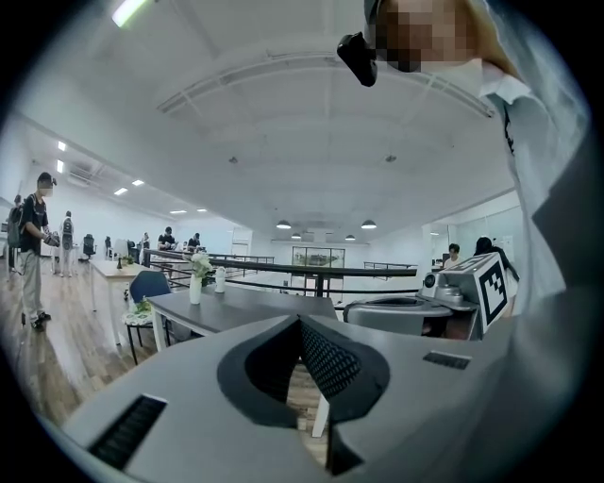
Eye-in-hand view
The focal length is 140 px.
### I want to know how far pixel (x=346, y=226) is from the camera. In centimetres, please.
701.4 centimetres.

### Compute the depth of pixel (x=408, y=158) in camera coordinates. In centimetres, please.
273.9 centimetres.

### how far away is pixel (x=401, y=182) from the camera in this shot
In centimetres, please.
364.0 centimetres.

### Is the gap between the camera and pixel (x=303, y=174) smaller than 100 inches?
No.

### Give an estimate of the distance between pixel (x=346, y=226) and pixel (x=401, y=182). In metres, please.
3.612 metres.

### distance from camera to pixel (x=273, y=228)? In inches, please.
293.9 inches.

